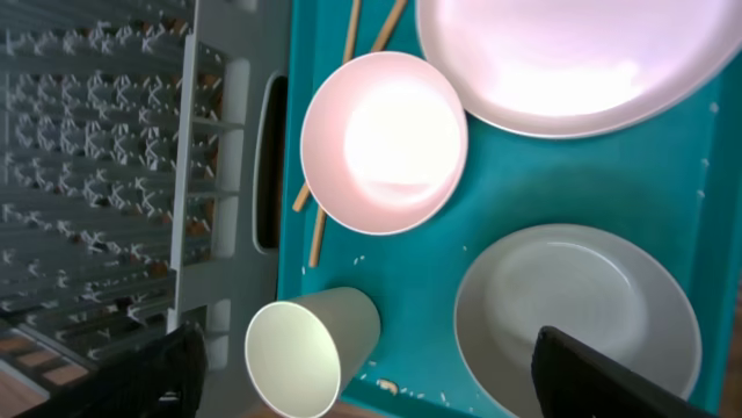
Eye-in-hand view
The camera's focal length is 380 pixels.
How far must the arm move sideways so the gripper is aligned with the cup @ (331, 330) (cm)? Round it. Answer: Around 2 cm to the left.
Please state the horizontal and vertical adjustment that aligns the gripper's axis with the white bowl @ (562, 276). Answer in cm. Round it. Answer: Shift 13 cm to the right and 7 cm down.
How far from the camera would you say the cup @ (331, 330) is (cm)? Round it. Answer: Looks like 23 cm.
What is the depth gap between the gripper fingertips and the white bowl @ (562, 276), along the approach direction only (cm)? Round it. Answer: 13 cm forward.
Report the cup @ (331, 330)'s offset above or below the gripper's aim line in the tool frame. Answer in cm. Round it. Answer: The up/down move of the end effector in its own frame that lines it up with the cup @ (331, 330) is 9 cm down.
